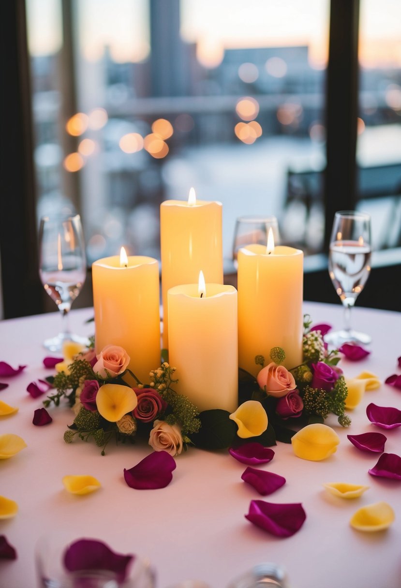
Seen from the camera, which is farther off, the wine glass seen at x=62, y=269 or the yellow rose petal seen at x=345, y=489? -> wine glass
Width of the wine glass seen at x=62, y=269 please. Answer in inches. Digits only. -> 2.7
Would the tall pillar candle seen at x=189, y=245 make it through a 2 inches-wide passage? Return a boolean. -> false
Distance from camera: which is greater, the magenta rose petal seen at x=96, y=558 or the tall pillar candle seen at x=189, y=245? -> tall pillar candle
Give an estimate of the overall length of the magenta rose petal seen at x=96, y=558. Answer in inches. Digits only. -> 2.2
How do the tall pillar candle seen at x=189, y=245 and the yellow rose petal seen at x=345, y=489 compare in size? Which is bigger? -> tall pillar candle
